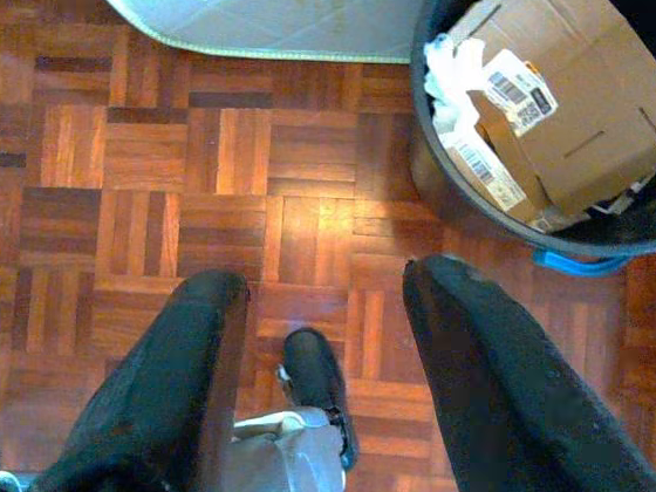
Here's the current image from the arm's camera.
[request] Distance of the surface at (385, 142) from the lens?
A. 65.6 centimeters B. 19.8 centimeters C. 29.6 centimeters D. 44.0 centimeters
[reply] A
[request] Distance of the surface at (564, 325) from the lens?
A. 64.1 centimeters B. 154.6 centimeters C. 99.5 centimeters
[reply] A
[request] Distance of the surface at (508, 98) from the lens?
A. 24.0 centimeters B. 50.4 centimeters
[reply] B
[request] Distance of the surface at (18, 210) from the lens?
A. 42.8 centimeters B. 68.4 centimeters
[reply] B
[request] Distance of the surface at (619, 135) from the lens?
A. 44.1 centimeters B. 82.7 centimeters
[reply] A
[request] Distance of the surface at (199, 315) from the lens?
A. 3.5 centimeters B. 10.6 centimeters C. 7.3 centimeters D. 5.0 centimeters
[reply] C
